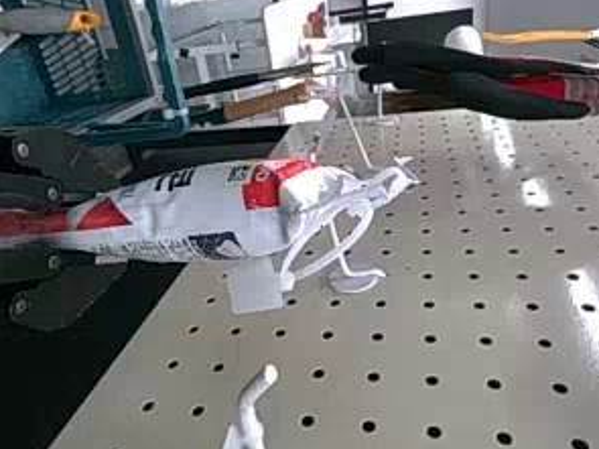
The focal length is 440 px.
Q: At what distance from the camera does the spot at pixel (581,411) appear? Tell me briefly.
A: Depth: 19.1 cm.
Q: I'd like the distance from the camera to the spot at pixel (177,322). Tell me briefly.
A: That's 29.0 cm.
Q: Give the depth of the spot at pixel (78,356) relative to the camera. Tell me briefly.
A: Approximately 28.3 cm.
